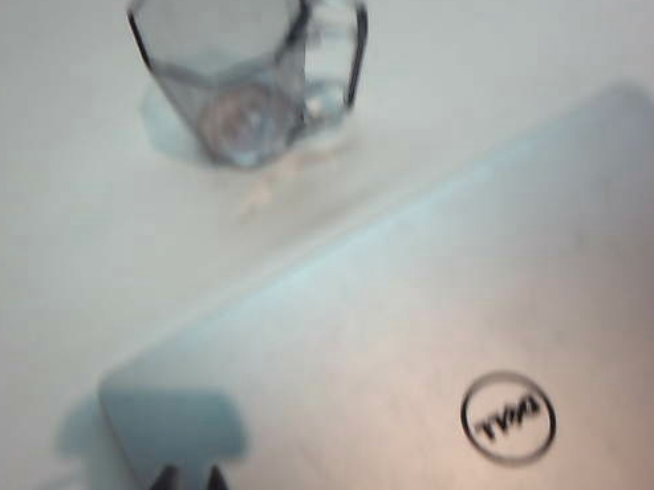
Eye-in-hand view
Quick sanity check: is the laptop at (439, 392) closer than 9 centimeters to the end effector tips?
No
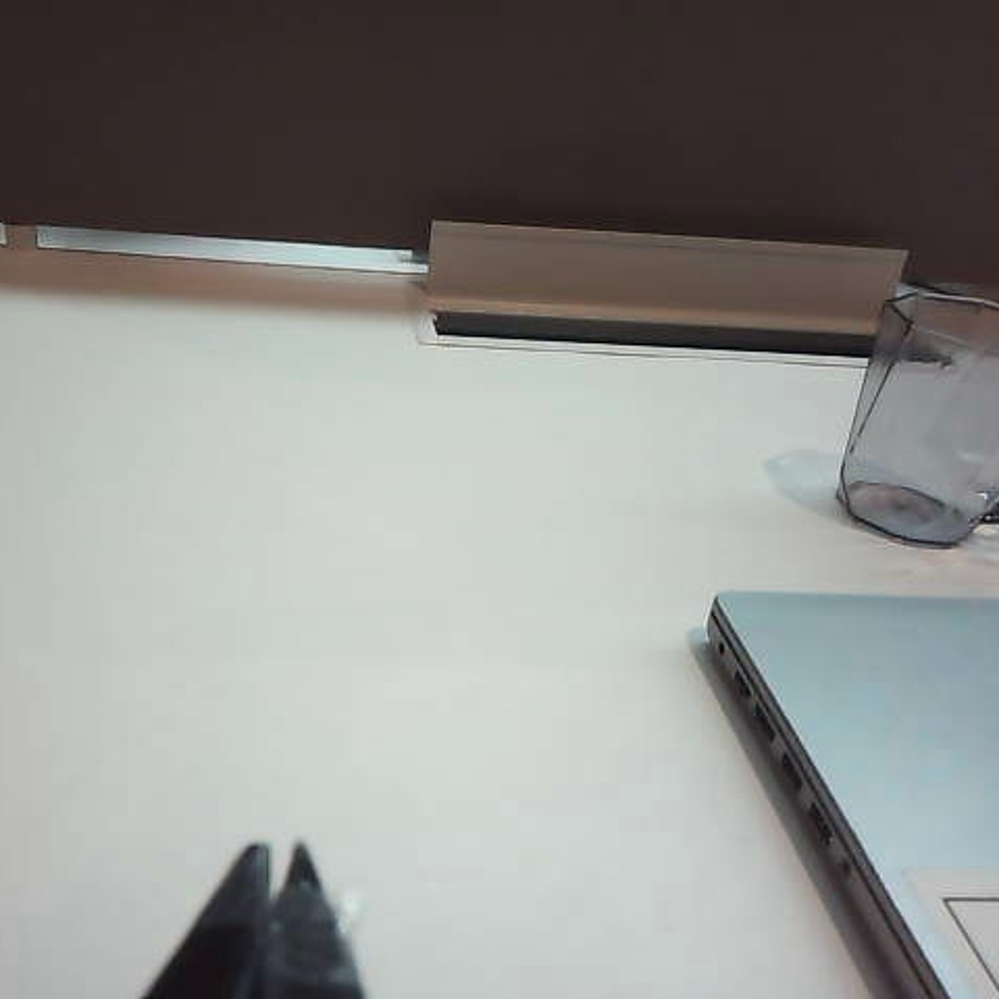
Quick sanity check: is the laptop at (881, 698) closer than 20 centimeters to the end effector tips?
No
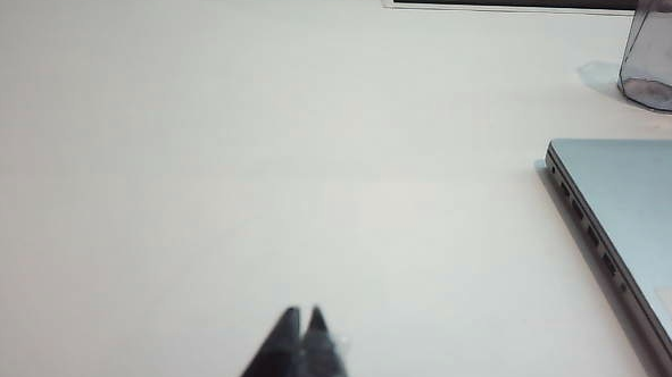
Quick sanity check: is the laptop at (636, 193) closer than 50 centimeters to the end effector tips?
Yes
